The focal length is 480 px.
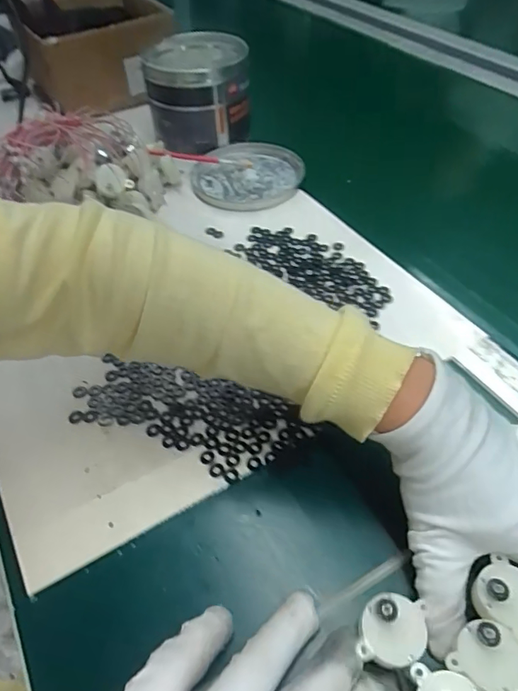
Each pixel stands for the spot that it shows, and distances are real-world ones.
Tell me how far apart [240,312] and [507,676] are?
0.217m

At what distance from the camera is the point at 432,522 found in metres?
0.260

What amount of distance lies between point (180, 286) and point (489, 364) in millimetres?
259

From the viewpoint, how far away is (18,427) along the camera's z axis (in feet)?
1.150

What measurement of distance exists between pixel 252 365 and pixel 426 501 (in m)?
0.120

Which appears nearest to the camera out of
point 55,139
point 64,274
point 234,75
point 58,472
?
point 64,274

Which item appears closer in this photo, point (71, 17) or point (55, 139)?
point (55, 139)

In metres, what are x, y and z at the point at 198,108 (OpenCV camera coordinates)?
(-0.070, -0.273, 0.563)

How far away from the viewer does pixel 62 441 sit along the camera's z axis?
344mm

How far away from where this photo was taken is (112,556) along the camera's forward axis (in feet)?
0.957

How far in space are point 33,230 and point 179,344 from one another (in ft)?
0.314

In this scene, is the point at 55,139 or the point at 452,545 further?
the point at 55,139

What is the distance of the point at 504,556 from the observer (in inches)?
10.33

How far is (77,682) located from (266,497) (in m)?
0.144

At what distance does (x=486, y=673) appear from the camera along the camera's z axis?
0.741ft

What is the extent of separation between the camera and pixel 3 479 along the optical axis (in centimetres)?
32.6

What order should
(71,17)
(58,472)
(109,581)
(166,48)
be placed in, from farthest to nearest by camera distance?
(71,17) > (166,48) > (58,472) > (109,581)

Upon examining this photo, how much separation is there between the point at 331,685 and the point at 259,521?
9.9 centimetres

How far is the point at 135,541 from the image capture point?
29.7 cm

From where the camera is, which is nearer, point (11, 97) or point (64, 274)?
point (64, 274)

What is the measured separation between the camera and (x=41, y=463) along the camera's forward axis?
1.094 feet

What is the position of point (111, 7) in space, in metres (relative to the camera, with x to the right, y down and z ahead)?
(-0.209, -0.477, 0.693)

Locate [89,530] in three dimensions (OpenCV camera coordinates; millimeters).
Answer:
(-108, 118, 302)
